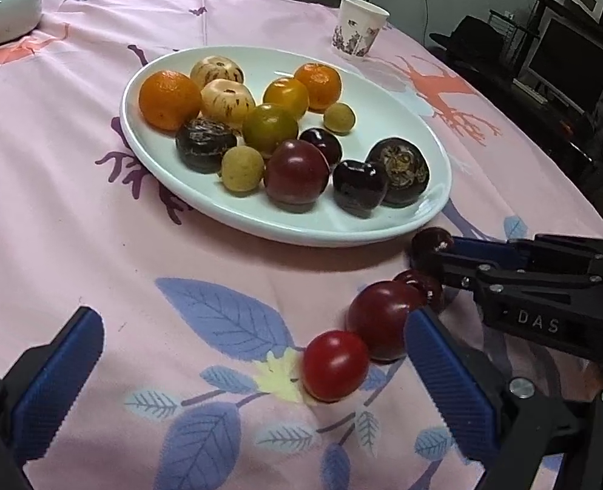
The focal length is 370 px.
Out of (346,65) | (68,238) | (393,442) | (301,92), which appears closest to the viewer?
(393,442)

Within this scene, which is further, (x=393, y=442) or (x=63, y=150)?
(x=63, y=150)

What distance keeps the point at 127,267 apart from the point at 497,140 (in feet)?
1.390

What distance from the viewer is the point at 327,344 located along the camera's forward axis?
0.156m

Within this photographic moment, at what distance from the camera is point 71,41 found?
329mm

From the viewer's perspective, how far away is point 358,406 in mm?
162

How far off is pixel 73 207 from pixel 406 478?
0.228 meters

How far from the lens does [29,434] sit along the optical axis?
0.189ft

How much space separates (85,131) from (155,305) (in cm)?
15.8

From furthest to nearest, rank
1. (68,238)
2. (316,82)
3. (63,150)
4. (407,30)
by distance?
1. (407,30)
2. (316,82)
3. (63,150)
4. (68,238)

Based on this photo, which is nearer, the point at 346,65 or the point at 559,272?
the point at 559,272

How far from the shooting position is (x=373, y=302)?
0.168m

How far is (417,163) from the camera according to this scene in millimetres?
245

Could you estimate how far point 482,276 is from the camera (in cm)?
16.8

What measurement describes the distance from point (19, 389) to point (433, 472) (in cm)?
16.8

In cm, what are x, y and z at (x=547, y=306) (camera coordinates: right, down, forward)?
(10.0, 2.7, 12.6)

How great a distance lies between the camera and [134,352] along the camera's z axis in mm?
149

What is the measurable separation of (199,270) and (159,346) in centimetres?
5.0

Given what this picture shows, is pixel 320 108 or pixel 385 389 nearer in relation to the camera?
pixel 385 389

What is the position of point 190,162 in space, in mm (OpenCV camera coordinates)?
(-69, -51, 221)

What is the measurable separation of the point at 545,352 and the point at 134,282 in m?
0.264

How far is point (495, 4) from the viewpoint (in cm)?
118.9

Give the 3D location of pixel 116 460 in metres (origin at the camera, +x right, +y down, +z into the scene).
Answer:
(-0.067, 0.087, 0.114)
